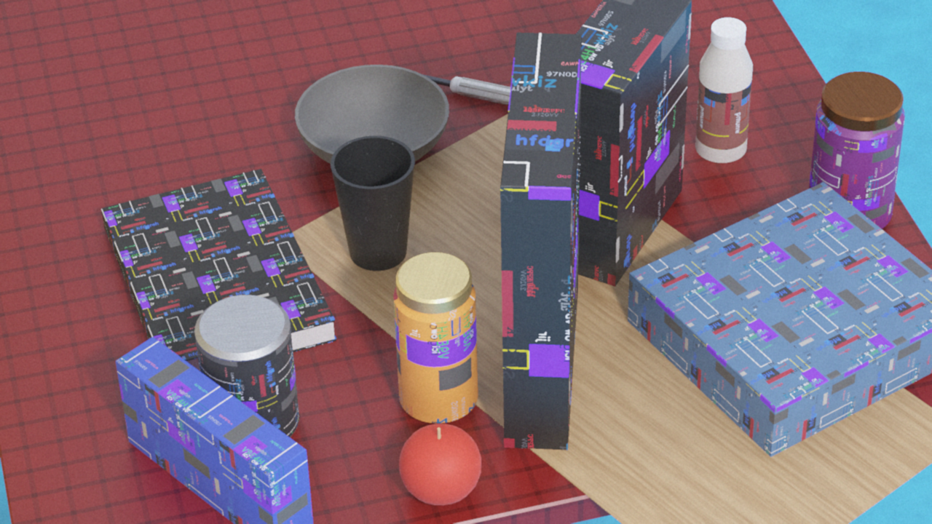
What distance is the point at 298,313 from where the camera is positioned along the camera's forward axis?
194.7 centimetres

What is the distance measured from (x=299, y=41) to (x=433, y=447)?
62.2 centimetres

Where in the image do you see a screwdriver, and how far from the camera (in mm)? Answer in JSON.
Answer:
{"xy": [476, 89], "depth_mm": 2187}

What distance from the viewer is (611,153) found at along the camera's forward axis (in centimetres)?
190.2

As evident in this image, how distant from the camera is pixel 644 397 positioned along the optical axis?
189.6cm

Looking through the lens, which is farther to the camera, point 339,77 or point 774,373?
point 339,77

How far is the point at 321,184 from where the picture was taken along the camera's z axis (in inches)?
83.00

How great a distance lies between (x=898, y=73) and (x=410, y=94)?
56.75 inches

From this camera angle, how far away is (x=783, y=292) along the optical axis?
190.4 cm

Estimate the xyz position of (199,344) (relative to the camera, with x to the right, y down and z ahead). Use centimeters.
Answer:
(-20.5, 6.4, 180.1)

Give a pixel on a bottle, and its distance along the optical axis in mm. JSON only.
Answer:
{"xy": [724, 94], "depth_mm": 2067}

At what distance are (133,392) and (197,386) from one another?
0.061 metres

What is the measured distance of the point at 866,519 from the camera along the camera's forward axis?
9.125ft

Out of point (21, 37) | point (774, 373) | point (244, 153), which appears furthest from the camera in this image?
point (21, 37)

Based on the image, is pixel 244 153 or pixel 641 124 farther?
pixel 244 153

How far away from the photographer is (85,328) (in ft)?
6.471

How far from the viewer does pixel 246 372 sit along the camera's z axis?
1795mm

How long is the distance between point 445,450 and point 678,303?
0.812ft

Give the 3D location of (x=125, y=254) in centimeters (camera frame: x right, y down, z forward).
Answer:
(-29.2, -0.7, 200.8)
